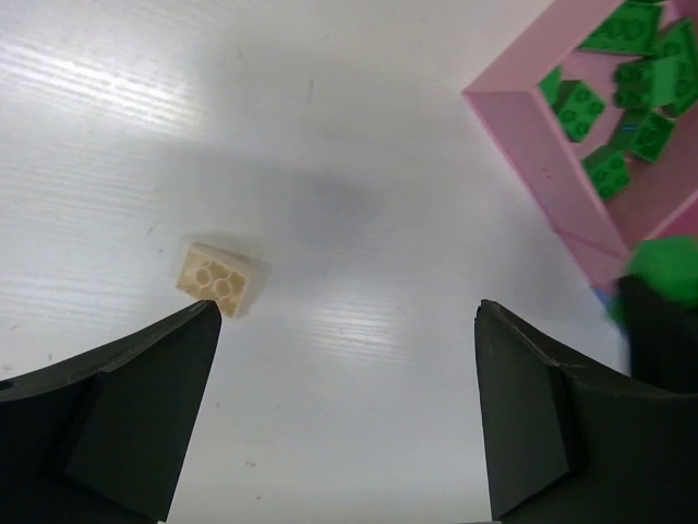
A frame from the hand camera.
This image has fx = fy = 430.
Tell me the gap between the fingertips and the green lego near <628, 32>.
About 12.1 inches.

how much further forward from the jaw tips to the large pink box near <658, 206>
About 5.7 inches.

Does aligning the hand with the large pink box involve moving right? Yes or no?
Yes.

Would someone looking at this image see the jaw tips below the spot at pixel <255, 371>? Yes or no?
No.

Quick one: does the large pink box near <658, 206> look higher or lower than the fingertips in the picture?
Higher.

